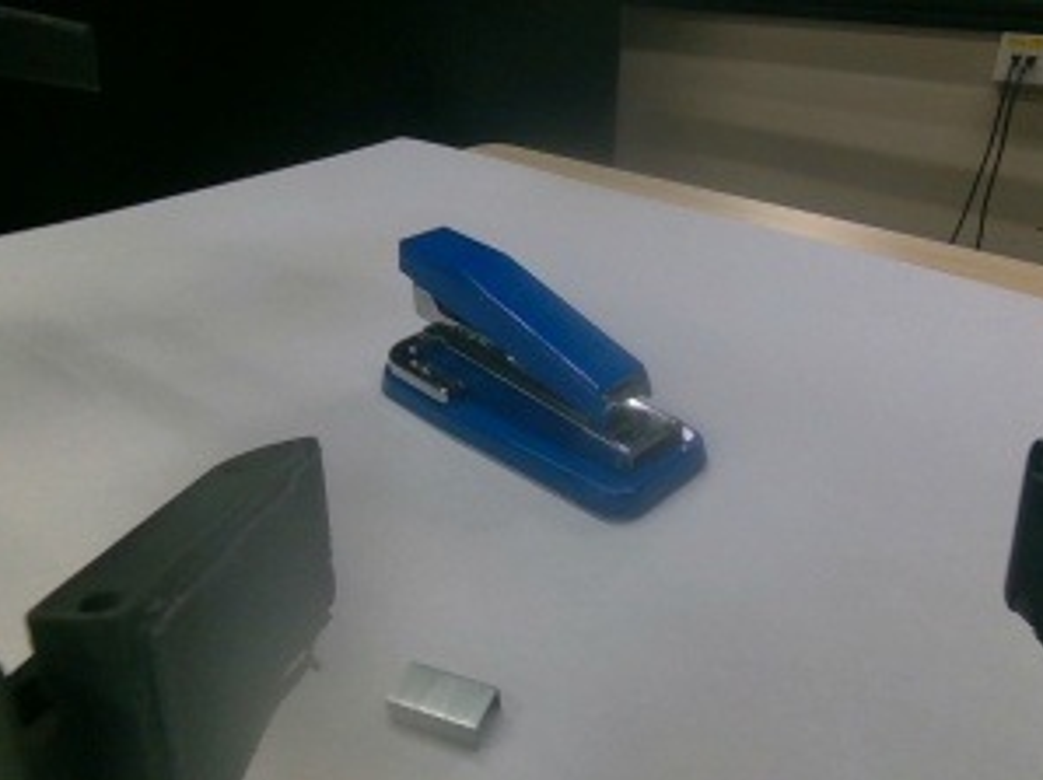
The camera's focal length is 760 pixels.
For the blue stapler, the width is 5.7 centimetres.
